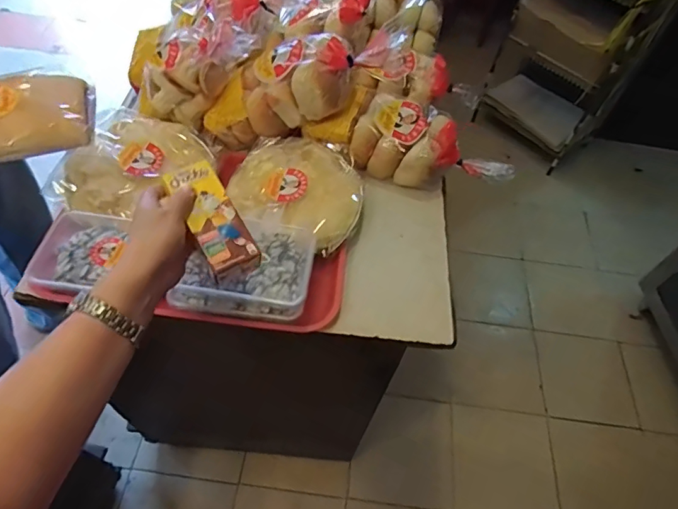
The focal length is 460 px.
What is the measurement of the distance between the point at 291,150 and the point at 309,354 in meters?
0.798

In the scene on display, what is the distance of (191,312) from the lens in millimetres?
585

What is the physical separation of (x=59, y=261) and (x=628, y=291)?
185.5 cm

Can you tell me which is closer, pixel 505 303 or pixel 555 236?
pixel 505 303

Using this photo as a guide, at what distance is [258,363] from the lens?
1350 millimetres

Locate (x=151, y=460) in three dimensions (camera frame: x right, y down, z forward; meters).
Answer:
(-0.520, 0.572, 1.275)

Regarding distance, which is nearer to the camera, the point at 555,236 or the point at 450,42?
the point at 555,236

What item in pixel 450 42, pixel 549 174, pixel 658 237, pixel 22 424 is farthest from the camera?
pixel 450 42

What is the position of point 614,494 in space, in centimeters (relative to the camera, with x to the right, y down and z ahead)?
(79.1, 68.8, 132.0)

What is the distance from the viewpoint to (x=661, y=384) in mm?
1484

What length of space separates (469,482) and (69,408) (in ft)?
4.019

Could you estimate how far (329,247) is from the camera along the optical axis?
0.650 meters

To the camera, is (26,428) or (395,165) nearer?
(26,428)

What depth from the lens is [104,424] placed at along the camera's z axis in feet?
4.274

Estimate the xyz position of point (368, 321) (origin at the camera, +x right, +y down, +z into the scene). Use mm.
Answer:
(41, 93, 636)

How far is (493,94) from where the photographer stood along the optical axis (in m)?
2.238

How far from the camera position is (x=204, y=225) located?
493 millimetres

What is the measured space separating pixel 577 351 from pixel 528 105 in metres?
1.212

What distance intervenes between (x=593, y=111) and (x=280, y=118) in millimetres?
1597

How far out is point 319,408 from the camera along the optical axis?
4.503 feet

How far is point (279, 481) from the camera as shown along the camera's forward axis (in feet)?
4.250

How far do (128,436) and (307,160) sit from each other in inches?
41.92

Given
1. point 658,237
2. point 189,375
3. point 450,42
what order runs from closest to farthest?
point 189,375 < point 658,237 < point 450,42
